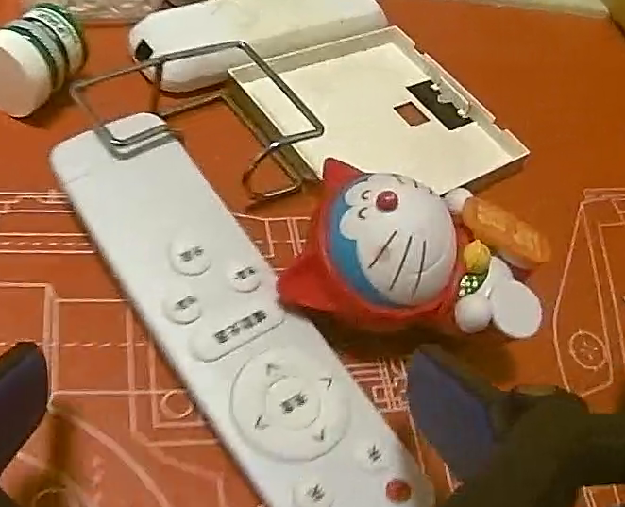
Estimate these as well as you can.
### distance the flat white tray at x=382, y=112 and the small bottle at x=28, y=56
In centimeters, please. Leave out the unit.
13.5

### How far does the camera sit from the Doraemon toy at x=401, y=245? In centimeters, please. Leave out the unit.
17.9

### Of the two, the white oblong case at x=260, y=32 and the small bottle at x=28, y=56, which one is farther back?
white oblong case

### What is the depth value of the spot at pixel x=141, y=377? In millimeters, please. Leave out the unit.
187

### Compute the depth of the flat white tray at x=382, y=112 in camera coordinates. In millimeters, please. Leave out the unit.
272

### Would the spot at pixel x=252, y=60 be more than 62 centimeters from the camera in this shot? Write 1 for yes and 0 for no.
0

